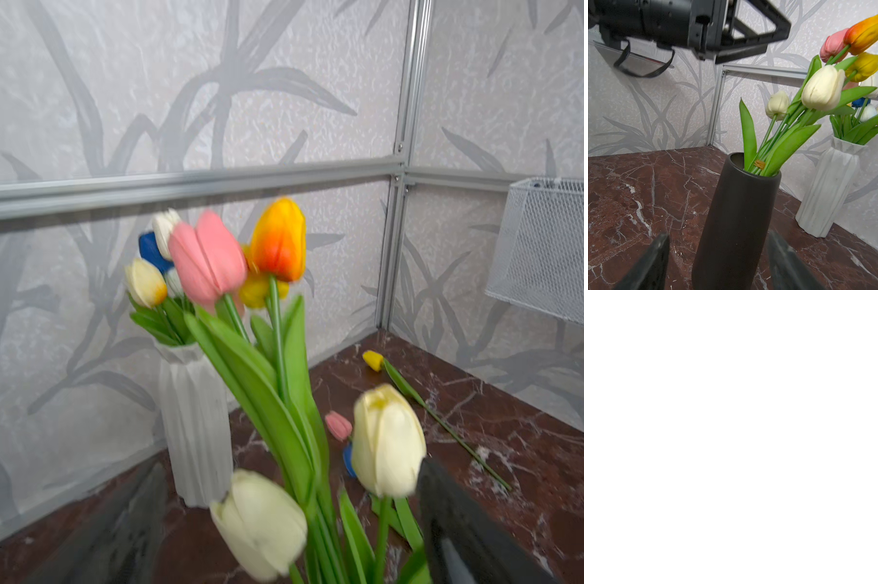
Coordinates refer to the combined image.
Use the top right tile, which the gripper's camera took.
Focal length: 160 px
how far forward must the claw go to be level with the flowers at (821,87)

Approximately 11.1 centimeters.

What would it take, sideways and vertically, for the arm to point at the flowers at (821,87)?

11.0 centimeters right and 6.2 centimeters up.

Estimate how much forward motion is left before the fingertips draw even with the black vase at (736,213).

Approximately 7.7 centimeters.

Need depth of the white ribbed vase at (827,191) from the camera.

Approximately 39.1 centimeters.

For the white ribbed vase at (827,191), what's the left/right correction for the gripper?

27.0 centimeters right.

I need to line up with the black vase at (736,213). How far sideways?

2.6 centimeters right.

